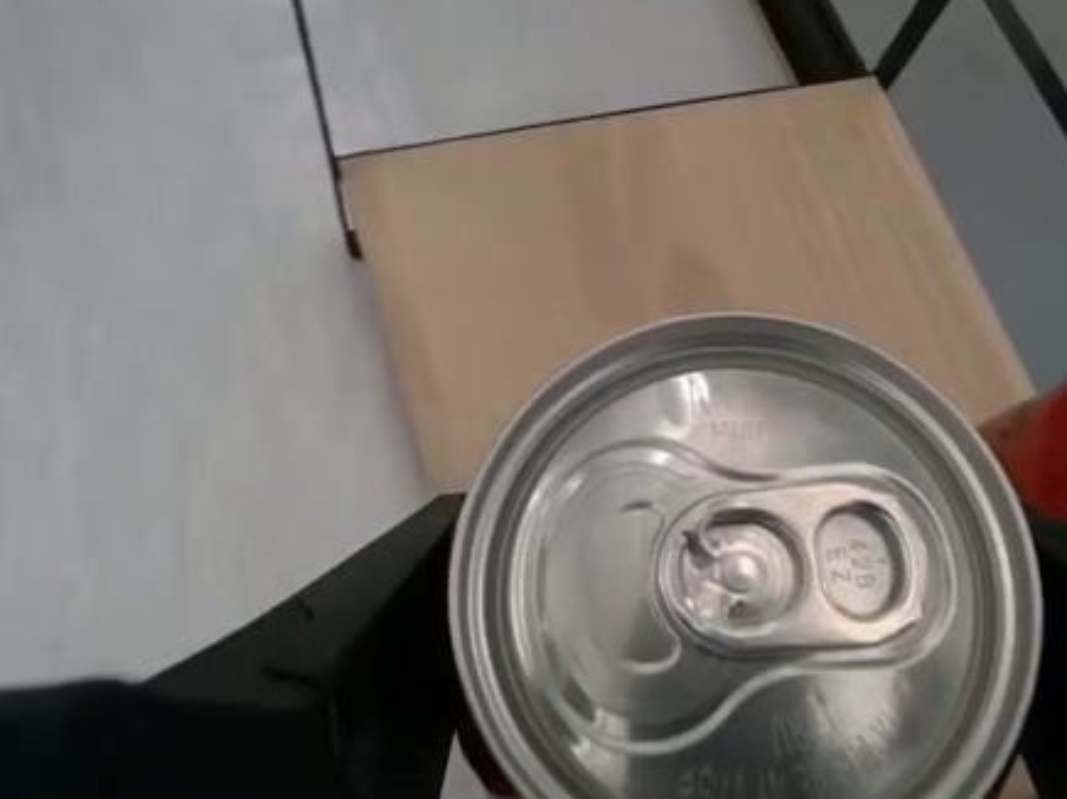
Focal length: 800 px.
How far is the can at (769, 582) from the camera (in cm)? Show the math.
Physical span: about 5.7 cm
Edges: (451, 582), (1038, 582)
Span in the image = 1038 - 451 = 587 px
Depth = focal length * physical span / span in the image = 800 * 5.7 / 587 = 7.8 cm
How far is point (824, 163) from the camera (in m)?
0.276
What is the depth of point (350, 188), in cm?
23.6
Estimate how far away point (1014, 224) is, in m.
1.452
